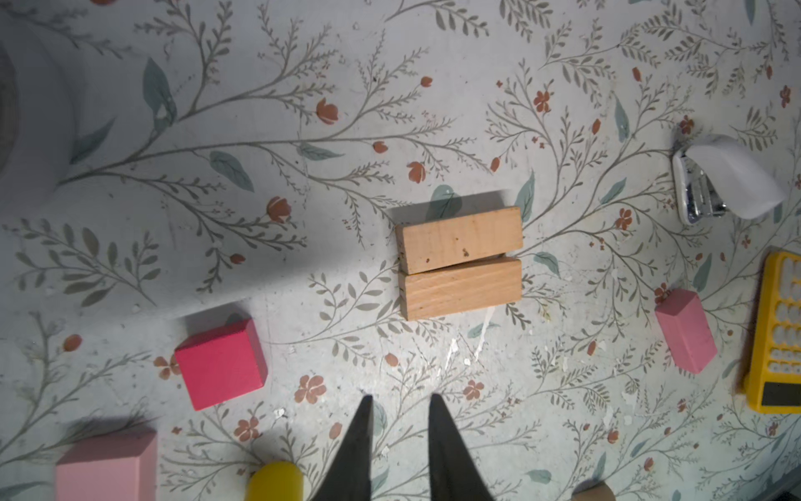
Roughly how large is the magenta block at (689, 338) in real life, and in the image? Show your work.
True size ≈ 6.6 cm
Opposite edges: (672, 291), (701, 371)
Size in pixels = sqrt((701 - 672)^2 + (371 - 291)^2) = 85 px
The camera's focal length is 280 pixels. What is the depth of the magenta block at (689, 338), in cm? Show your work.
Distance = focal length * true size / size in pixels = 280 * 6.6 / 85 = 21.7 cm
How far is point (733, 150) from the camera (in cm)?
19.1
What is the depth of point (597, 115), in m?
0.196
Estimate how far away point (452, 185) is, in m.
0.170
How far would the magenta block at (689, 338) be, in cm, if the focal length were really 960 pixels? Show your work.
Distance = focal length * true size / size in pixels = 960 * 6.6 / 85 = 74.5 cm
